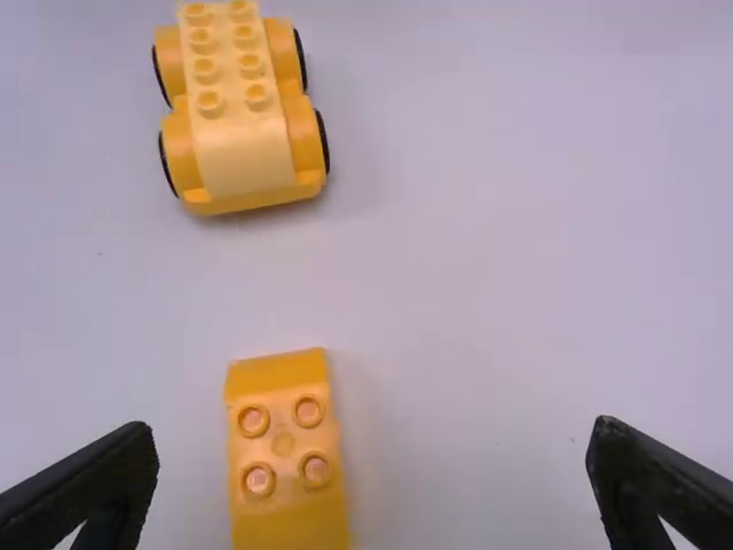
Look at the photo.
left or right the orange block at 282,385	left
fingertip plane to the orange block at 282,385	0.037 m
